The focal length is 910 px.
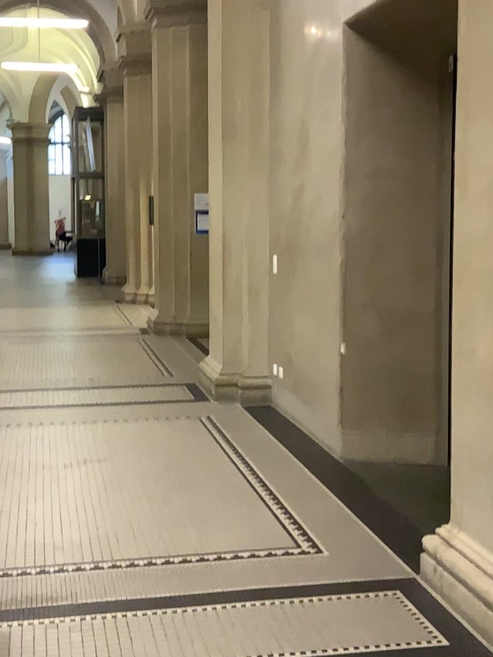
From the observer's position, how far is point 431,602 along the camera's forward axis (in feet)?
12.3

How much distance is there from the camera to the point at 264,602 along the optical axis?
376cm

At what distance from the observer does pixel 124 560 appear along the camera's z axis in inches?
163

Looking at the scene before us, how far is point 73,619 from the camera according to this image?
141 inches

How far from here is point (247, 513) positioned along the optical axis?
476 cm
